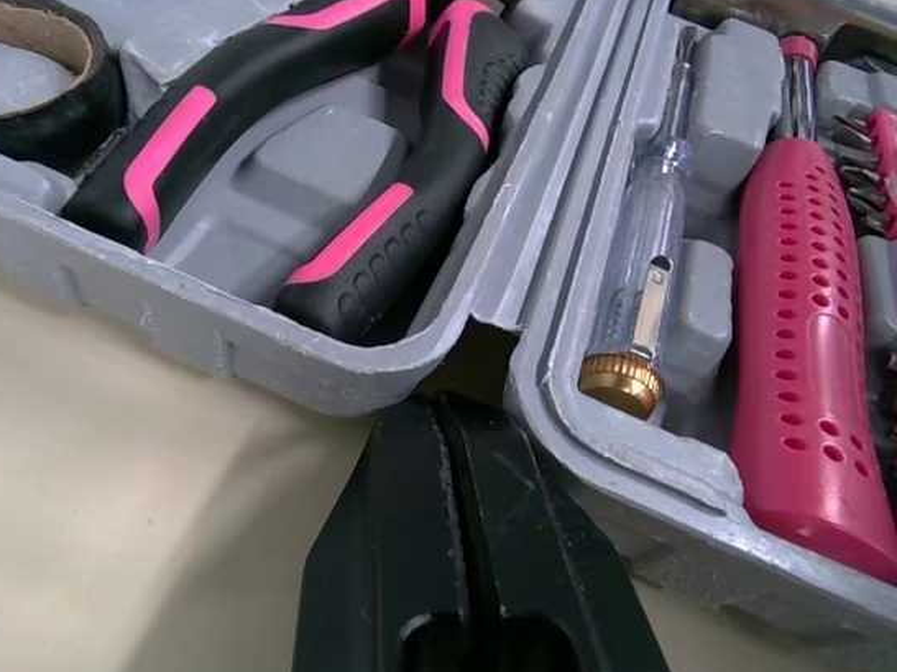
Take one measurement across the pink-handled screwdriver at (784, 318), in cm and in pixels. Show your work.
Physical size ~ 2.3 cm
Edges: (736, 325), (863, 308)
Size in pixels = sqrt((863 - 736)**2 + (325 - 308)**2) = 128 px
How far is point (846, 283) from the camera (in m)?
0.110
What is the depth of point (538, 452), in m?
0.078
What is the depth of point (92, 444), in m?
0.088
